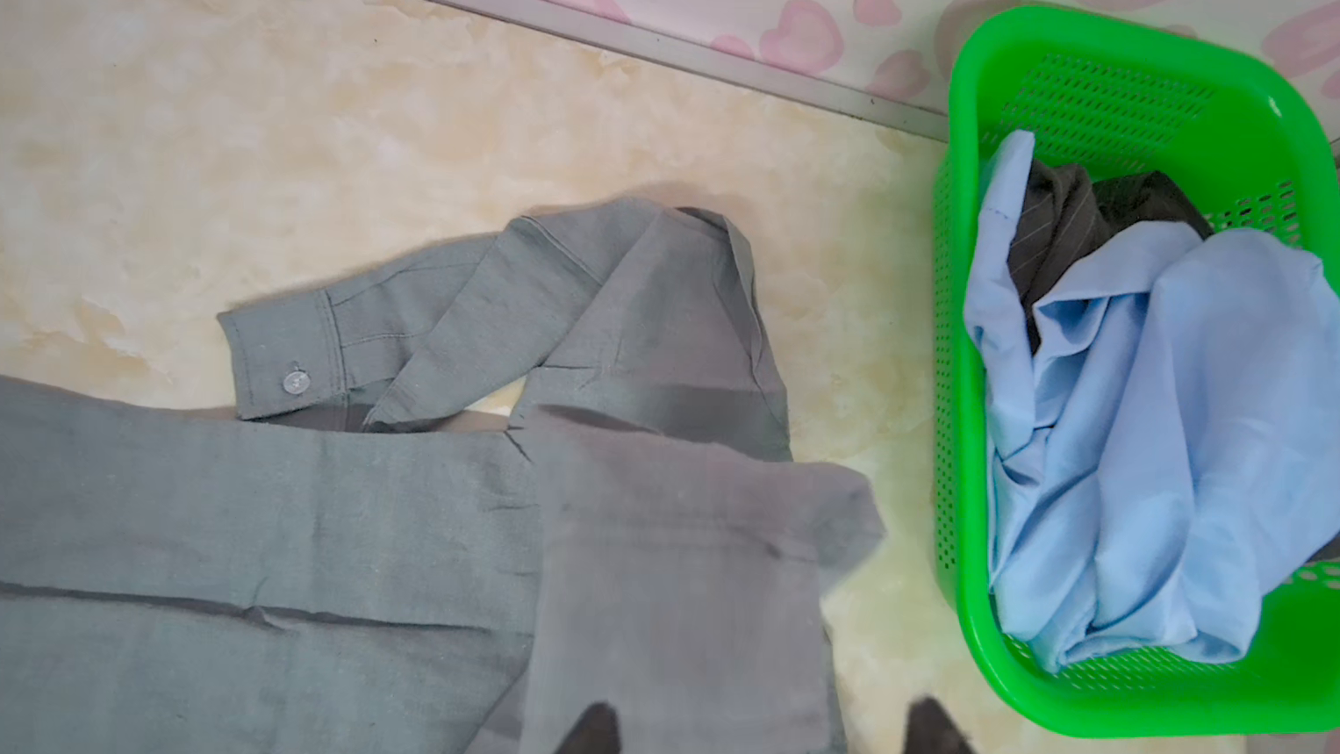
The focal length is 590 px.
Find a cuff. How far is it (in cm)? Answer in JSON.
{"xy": [285, 341], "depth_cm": 32.0}
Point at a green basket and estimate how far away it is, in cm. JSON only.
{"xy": [1128, 96], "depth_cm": 39.1}
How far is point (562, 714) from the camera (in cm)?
20.1
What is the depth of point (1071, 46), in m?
0.359
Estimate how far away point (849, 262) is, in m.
0.405
